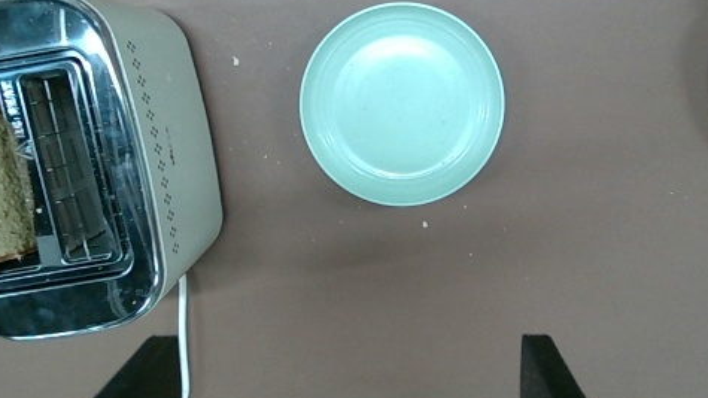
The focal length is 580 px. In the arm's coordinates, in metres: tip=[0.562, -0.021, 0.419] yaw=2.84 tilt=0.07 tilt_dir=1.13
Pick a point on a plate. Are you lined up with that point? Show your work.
Plate: at (403, 85)
Going straight down, the gripper lands at: (382, 126)
Gap right in the image ≈ 0.021 m
Gap up in the image ≈ 0.040 m
Image right, in the arm's axes = (cos(yaw), sin(yaw)) = (cos(2.84), sin(2.84)) = (-0.955, 0.297)
Image up, in the arm's axes = (-sin(yaw), cos(yaw)) = (-0.297, -0.955)
Move = gap right × image right + gap up × image up = 0.021 × (-0.955, 0.297) + 0.040 × (-0.297, -0.955) = (-0.032, -0.032) m
Goal = tip + move = (0.562, -0.021) + (-0.032, -0.032) = (0.530, -0.053) m
Length of the move = √((-0.032)² + (-0.032)²) = 0.045 m
Lined up (within 0.02 m)? 0.045 ≥ 0.02, so no
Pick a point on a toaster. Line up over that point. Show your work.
Toaster: at (91, 81)
Going straight down, the gripper lands at: (382, 126)
Gap right in the image ≈ -0.197 m
Gap up in the image ≈ 0.063 m
Image right, in the arm's axes = (cos(yaw), sin(yaw)) = (cos(2.84), sin(2.84)) = (-0.955, 0.297)
Image up, in the arm's axes = (-sin(yaw), cos(yaw)) = (-0.297, -0.955)
Move = gap right × image right + gap up × image up = -0.197 × (-0.955, 0.297) + 0.063 × (-0.297, -0.955) = (0.169, -0.119) m
Goal = tip + move = (0.562, -0.021) + (0.169, -0.119) = (0.731, -0.140) m
Length of the move = √(0.169² + (-0.119)²) = 0.207 m
Lined up before the move (within 0.02 m)? 0.207 ≥ 0.02, so no
